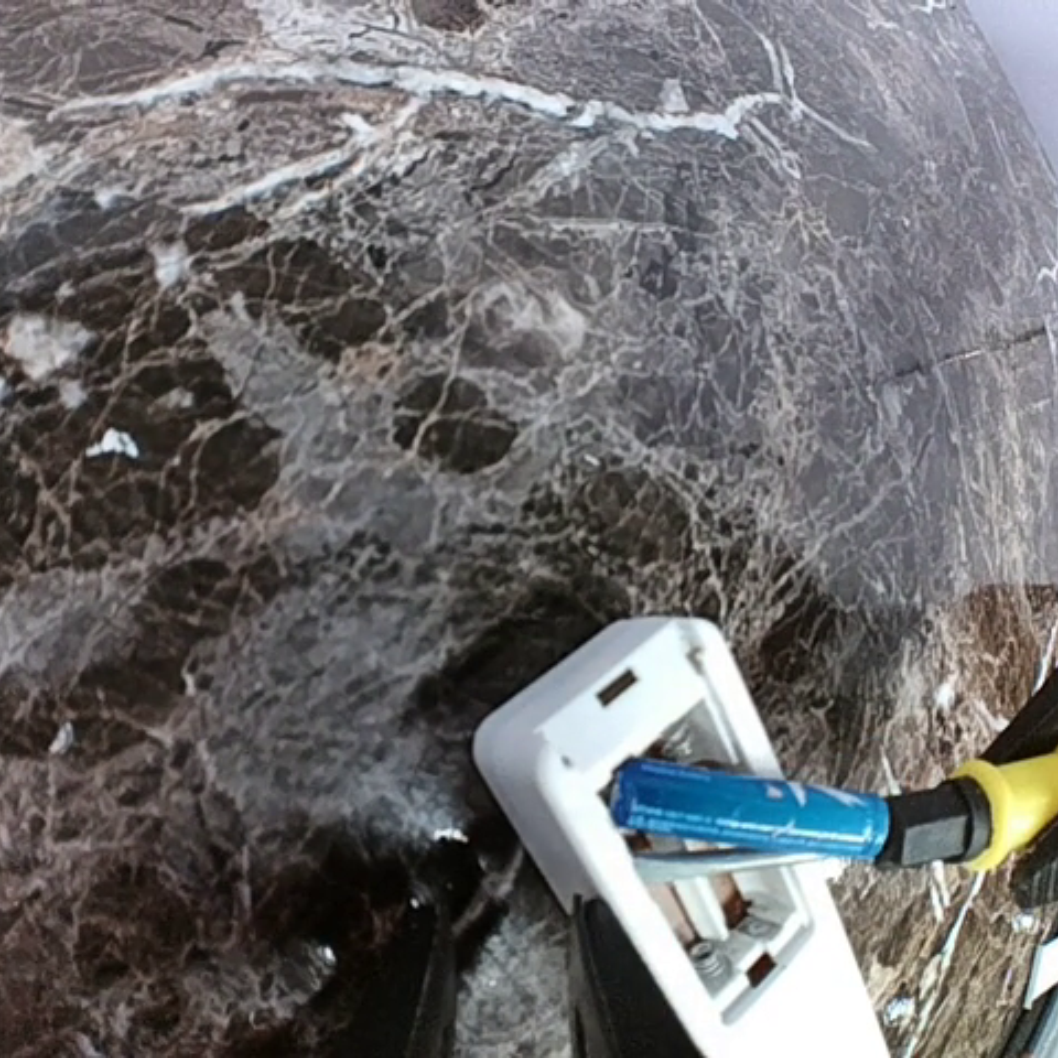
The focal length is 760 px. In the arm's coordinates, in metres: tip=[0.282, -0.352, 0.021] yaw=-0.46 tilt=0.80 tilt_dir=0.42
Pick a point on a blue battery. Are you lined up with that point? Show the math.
Blue battery: at (748, 807)
Spot straight below the gripper: (513, 932)
Gap right in the image: about 0.026 m
Gap up in the image: about 0.016 m
Image right, in the arm's axes = (cos(yaw), sin(yaw)) = (cos(-0.46), sin(-0.46)) = (0.896, -0.444)
Image up, in the arm's axes = (-sin(yaw), cos(yaw)) = (0.444, 0.896)
Move = gap right * image right + gap up * image up = 0.026 * (0.896, -0.444) + 0.016 * (0.444, 0.896) = (0.030, 0.003) m
Target = tip + move = (0.282, -0.352) + (0.030, 0.003) = (0.312, -0.349) m
Distance to move = sqrt(0.030^2 + 0.003^2) = 0.030 m
Lined up (within 0.02 m)? 0.030 >= 0.02, so no
